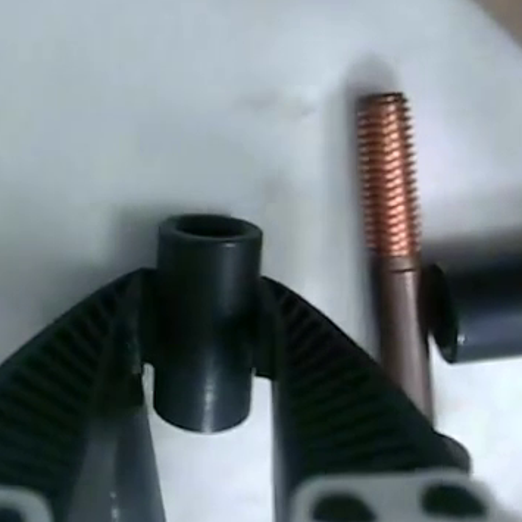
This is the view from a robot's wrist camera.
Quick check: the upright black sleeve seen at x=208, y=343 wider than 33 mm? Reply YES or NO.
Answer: NO.
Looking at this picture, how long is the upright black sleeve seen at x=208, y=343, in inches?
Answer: Looks like 1.5 in.
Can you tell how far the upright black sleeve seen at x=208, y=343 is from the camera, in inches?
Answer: It's roughly 4.5 in from the lens.
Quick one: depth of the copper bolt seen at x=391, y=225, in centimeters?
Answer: The camera is 11.1 cm from the copper bolt seen at x=391, y=225.
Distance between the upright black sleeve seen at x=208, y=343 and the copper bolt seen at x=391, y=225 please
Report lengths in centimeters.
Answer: Somewhere around 3.7 cm.
